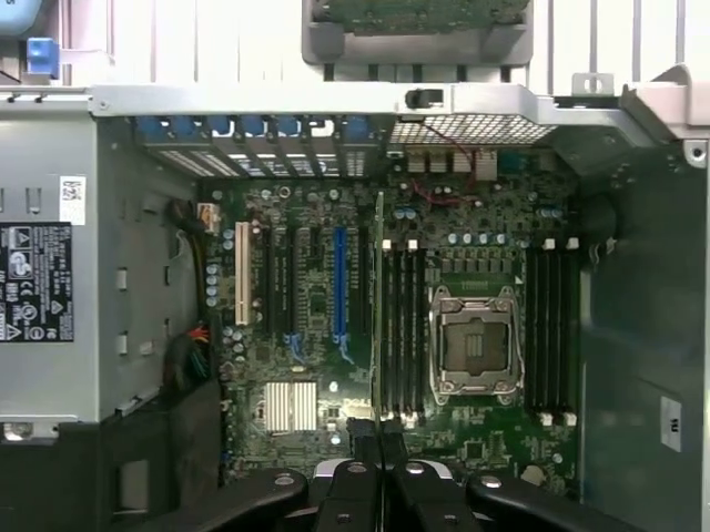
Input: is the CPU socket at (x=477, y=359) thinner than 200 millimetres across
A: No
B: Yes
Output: B
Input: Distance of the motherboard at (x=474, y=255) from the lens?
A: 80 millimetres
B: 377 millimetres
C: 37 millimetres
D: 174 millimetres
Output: B
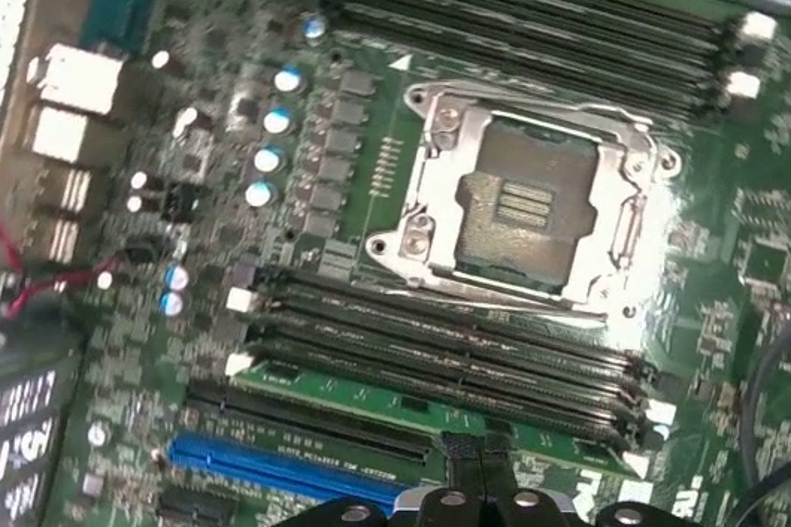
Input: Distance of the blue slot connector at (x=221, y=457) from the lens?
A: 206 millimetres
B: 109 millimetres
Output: A
